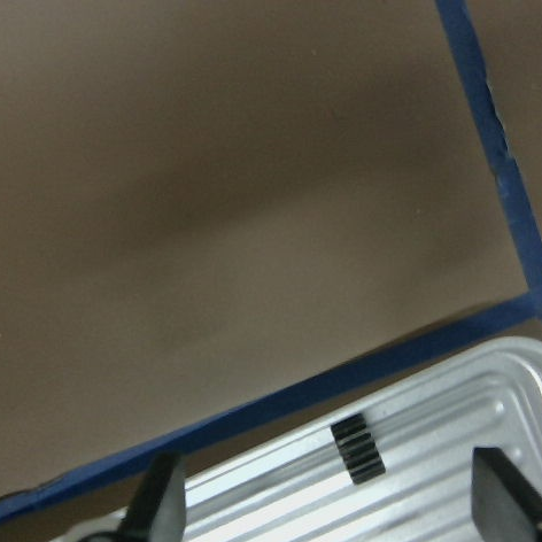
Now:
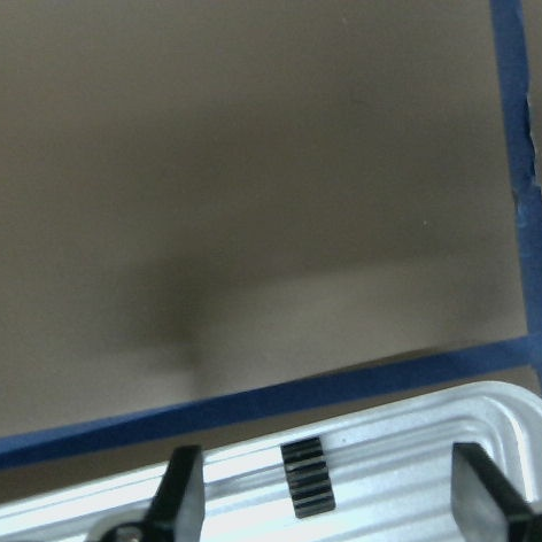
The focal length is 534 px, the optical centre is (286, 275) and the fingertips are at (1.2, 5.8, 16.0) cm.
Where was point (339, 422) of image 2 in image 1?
[375, 397]
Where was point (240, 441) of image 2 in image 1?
[294, 428]
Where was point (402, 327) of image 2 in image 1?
[416, 305]
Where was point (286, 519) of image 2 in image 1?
[345, 488]
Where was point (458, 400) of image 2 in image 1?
[478, 359]
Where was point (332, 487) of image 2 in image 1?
[380, 454]
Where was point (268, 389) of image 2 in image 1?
[310, 380]
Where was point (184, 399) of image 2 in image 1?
[240, 401]
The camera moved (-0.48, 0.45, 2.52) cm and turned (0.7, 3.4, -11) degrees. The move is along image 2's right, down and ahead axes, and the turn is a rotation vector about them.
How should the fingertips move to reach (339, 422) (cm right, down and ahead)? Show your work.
In image 1: (375, 397)
Lens distortion: small
Without the rotation = (375, 397) rotated by (-0.7, -3.4, 11) degrees = (318, 415)
Shift in x = 318 − 339 = -21 px
Pixels from centre = 318 − 286 = 32 px
Depth = (focal length × move right − pixels from centre × move ahead) ÷ shift = (534 × (-0.48) − 32 × 2.52) ÷ (-21) = (-256.32 − 80.64) ÷ (-21) = -336.96 ÷ (-21) = 16.0 cm
Right of the camera = (x − centre x) × depth ÷ focal length = (339 − 286) × 16.0 ÷ 534 = 1.6 cm
Down from the camera = (y − centre y) × depth ÷ focal length = (422 − 275) × 16.0 ÷ 534 = 4.4 cm
From the fingertips = (right, down, depth) − fingertips = (1.6, 4.4, 16.0) − (1.2, 5.8, 16.0) = (0.4, -1.4, 0.0) cm
If I closed now, would that point be between the fingertips? maybe
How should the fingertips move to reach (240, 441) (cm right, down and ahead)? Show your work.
In image 1: (294, 428)
Lens distortion: small
Without the rotation = (294, 428) rotated by (-0.7, -3.4, 11) degrees = (232, 431)
Shift in y = 431 − 441 = -10 px
Pixels from centre = 431 − 275 = 156 px
Depth = (focal length × move down − pixels from centre × move ahead) ÷ shift = (534 × 0.45 − 156 × 2.52) ÷ (-10) = (240.3 − 393.12) ÷ (-10) = -152.82 ÷ (-10) = 15.3 cm
Right of the camera = (x − centre x) × depth ÷ focal length = (240 − 286) × 15.3 ÷ 534 = -1.3 cm
Down from the camera = (y − centre y) × depth ÷ focal length = (441 − 275) × 15.3 ÷ 534 = 4.8 cm
From the fingertips = (right, down, depth) − fingertips = (-1.3, 4.8, 15.3) − (1.2, 5.8, 16.0) = (-2.5, -1.0, -0.7) cm
If I closed now, would that point be between the fingertips? maybe
